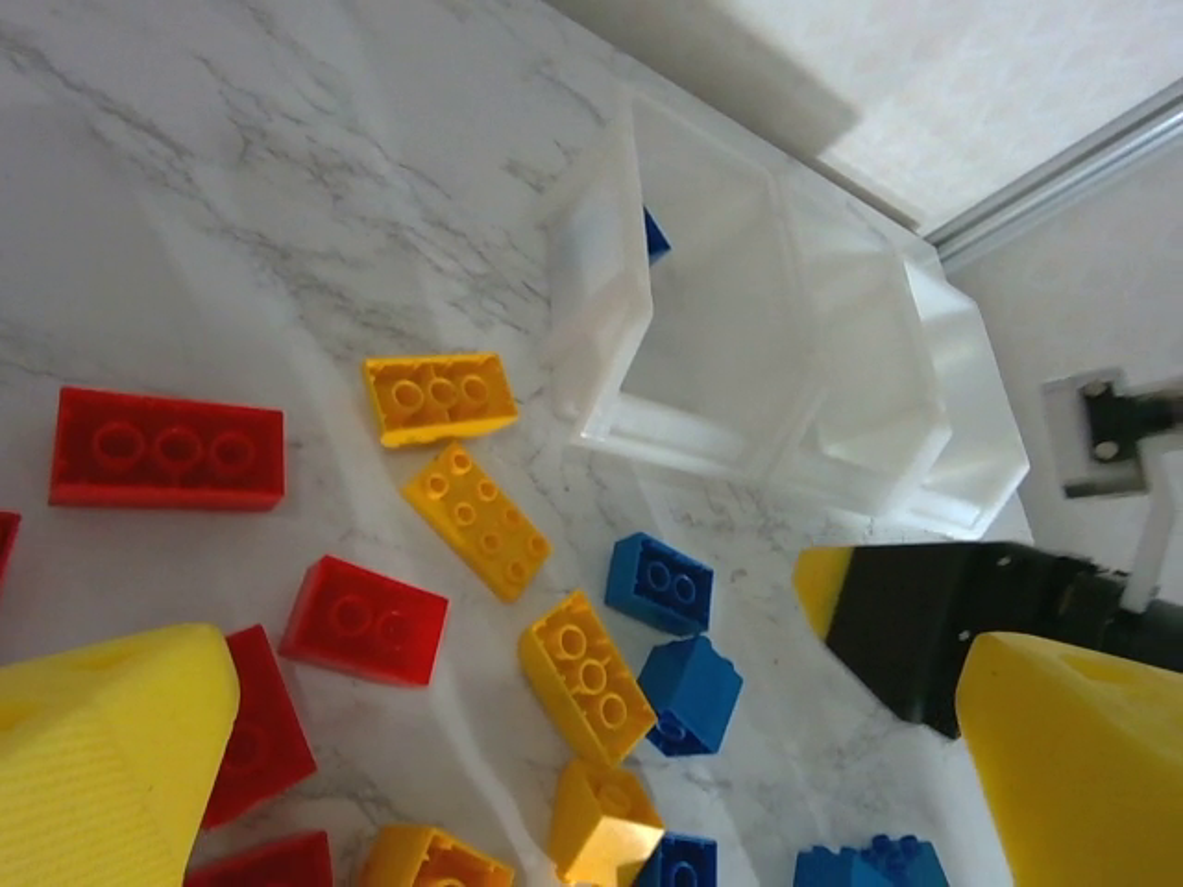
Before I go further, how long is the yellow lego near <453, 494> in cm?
6.2 centimetres
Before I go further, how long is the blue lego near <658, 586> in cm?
5.2 centimetres
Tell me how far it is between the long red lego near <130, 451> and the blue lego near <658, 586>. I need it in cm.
21.5 centimetres
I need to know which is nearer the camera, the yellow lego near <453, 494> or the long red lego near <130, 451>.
the long red lego
